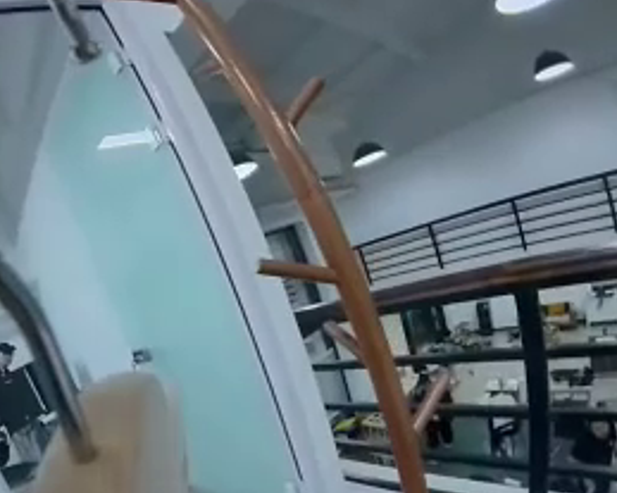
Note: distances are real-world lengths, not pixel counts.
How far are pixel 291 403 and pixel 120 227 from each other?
1090mm

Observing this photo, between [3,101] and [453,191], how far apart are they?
6520 mm

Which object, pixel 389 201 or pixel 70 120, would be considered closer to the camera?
pixel 70 120

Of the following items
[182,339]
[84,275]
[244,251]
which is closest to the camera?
[244,251]

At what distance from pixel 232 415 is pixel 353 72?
5513mm

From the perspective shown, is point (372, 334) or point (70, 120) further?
point (70, 120)

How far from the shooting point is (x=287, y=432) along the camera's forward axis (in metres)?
1.220

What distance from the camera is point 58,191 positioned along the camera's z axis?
1.895 m

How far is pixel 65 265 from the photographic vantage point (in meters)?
2.104

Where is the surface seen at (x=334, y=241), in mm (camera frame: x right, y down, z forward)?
(28, -5, 418)

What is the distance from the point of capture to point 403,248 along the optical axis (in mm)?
7604

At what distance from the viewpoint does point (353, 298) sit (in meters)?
0.417

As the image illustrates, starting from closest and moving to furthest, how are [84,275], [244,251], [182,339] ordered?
[244,251] → [182,339] → [84,275]

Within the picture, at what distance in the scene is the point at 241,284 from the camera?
4.029ft

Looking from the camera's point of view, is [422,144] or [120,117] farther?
[422,144]

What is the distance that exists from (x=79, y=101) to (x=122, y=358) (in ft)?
4.726

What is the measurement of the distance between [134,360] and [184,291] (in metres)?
0.646

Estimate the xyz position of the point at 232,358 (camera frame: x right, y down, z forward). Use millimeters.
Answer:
(-268, 408, 1304)

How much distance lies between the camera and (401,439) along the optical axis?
418 millimetres

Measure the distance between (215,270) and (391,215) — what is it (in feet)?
21.722

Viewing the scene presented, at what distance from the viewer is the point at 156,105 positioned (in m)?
1.246

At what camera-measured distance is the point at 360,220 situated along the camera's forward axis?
7.912 meters

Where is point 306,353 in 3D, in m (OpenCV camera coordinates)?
(0.005, 0.380, 1.326)
